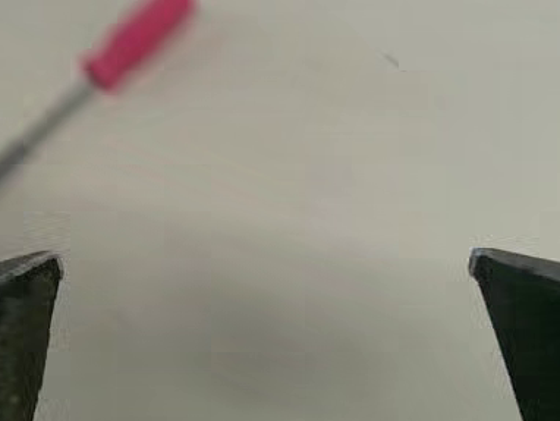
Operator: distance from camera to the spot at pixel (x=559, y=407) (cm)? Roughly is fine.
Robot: Approx. 8 centimeters.
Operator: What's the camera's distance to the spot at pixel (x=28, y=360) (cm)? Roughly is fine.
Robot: Approx. 8 centimeters.
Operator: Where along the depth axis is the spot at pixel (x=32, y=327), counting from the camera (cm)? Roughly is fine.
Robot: Approx. 8 centimeters.
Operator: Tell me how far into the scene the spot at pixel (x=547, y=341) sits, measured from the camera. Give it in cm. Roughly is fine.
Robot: Approx. 8 centimeters.
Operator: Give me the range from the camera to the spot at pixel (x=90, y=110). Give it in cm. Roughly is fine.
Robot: Approx. 28 centimeters.
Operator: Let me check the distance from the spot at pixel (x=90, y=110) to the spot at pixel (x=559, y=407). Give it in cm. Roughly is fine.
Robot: Approx. 25 centimeters.
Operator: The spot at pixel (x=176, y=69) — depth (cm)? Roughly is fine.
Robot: Approx. 31 centimeters.
